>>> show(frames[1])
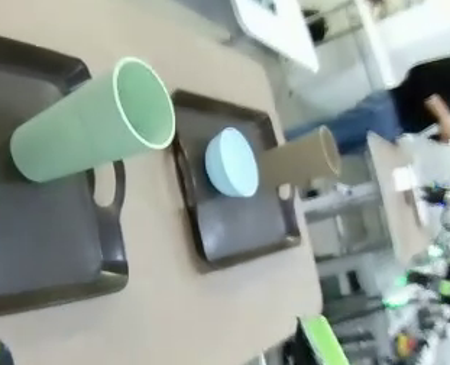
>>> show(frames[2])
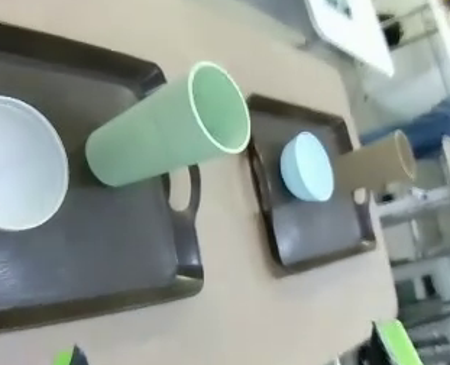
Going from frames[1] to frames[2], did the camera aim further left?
Yes.
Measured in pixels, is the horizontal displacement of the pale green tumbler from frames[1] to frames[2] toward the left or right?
Right.
